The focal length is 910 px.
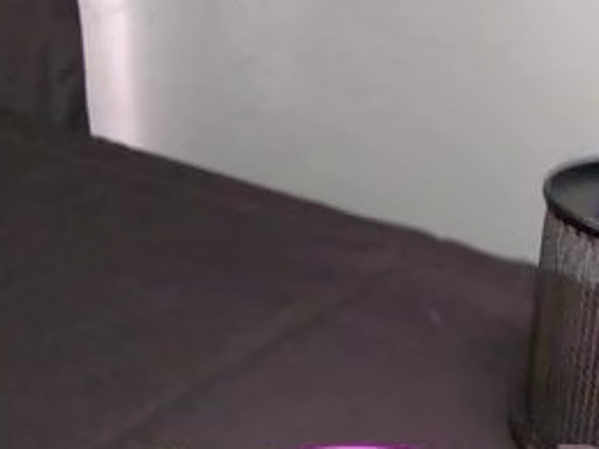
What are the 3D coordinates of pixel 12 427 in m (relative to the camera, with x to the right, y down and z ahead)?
(-0.106, 0.075, 0.339)

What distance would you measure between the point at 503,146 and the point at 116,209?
1.279ft

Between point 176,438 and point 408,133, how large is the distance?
1.860 feet

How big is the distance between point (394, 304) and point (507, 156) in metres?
0.401

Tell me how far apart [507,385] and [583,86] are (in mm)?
432

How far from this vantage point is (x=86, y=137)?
681 mm

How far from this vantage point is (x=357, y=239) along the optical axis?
0.510 m

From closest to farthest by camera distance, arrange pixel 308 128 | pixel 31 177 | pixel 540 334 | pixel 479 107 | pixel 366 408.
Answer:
pixel 540 334
pixel 366 408
pixel 31 177
pixel 479 107
pixel 308 128

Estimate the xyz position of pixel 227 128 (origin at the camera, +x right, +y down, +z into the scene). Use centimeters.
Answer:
(-7.8, -10.6, 99.8)

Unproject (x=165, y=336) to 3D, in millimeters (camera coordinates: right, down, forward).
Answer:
(-59, 49, 406)

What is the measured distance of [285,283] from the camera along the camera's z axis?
459 mm

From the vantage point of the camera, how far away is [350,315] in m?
0.429

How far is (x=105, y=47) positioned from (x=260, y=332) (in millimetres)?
731

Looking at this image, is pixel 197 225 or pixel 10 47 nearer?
pixel 197 225

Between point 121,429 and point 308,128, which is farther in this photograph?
point 308,128

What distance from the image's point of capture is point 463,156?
0.829 metres

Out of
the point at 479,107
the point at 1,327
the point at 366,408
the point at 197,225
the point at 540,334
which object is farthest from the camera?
the point at 479,107

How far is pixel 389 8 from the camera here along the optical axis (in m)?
0.830

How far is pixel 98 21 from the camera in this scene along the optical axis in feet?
3.465

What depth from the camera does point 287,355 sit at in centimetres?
39.3

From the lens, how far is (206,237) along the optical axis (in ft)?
1.678

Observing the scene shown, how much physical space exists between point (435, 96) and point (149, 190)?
13.61 inches

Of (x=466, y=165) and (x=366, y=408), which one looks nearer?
(x=366, y=408)
